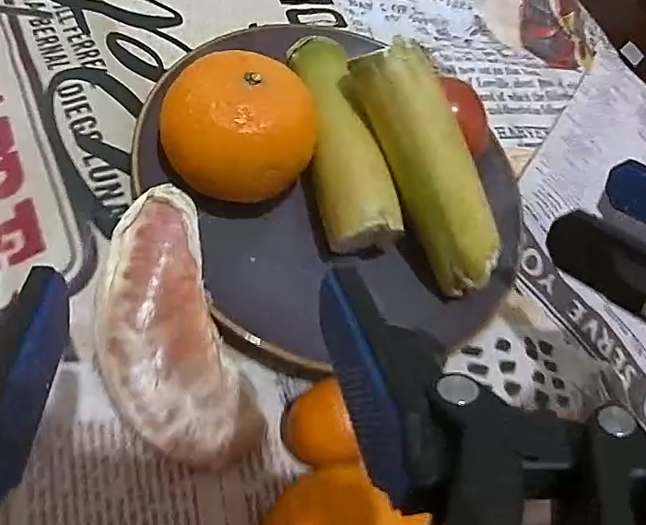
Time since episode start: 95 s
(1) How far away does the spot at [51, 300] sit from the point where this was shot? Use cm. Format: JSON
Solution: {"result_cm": 10.4}
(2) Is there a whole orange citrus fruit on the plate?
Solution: Yes, a whole orange citrus fruit is sitting on the plate.
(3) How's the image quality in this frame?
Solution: It's a bit soft and grainy, but the main objects are still easy to make out.
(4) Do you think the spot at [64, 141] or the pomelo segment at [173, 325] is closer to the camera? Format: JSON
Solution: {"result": "pomelo segment at [173, 325]"}
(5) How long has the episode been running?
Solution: 95 s
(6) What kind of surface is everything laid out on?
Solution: It's a surface covered with a newspaper-style print.
